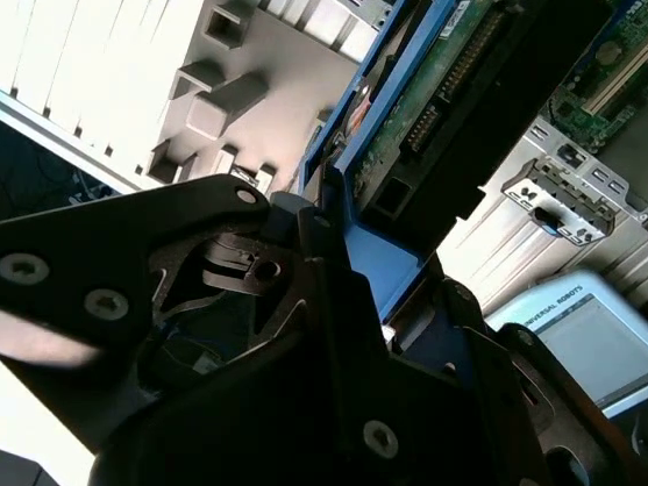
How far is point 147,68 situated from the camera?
48.9 cm

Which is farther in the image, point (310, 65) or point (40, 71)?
point (40, 71)

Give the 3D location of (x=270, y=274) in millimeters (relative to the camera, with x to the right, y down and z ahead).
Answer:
(-13, 8, 115)

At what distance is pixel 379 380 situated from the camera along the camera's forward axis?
0.252 ft

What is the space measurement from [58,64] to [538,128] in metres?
0.487

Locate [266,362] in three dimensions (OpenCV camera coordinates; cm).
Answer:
(-1.0, 2.0, 7.8)

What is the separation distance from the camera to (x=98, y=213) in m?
0.085

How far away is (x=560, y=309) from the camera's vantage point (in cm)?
52.3

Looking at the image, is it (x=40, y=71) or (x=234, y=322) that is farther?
(x=234, y=322)

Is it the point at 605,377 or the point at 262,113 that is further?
the point at 605,377

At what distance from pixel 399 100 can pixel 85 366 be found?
12.1 cm

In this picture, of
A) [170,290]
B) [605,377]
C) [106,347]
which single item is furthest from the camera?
[605,377]

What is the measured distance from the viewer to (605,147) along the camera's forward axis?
44.1 centimetres

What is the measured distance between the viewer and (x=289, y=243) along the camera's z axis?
0.116 m

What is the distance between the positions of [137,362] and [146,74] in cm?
49.2

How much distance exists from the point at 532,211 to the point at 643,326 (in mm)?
274

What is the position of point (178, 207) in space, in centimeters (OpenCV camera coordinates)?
(-3.0, -0.7, 9.7)

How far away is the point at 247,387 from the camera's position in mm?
71

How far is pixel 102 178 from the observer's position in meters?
0.561

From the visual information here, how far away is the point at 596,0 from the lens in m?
0.109

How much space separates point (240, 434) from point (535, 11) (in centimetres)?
11.5

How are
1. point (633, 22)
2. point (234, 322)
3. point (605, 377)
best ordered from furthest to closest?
point (234, 322), point (605, 377), point (633, 22)

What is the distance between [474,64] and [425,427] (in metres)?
0.091
